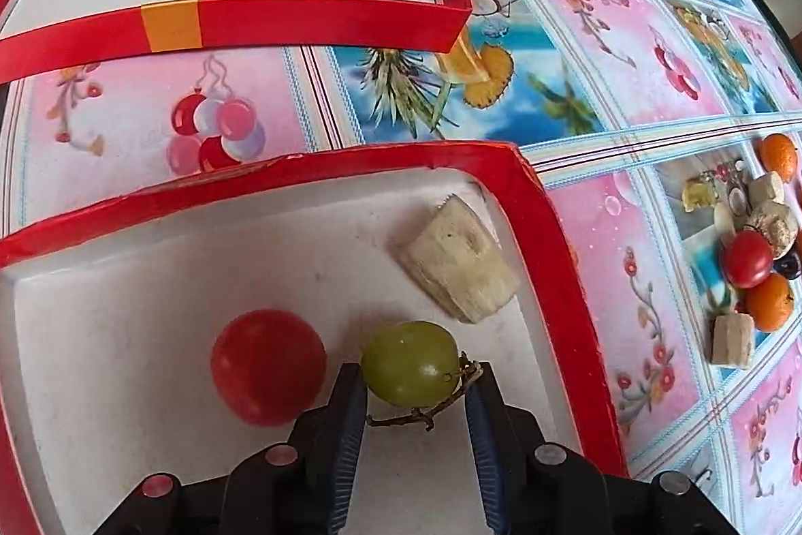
Someone told to hand over the left one of the red tomato at (266,356) and the beige chunk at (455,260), as seen in this photo, gives the red tomato at (266,356). Was that wrong?

no

Which way would a fan aimed from the red tomato at (266,356) at the beige chunk push the air, right or left as seen by the camera?

right

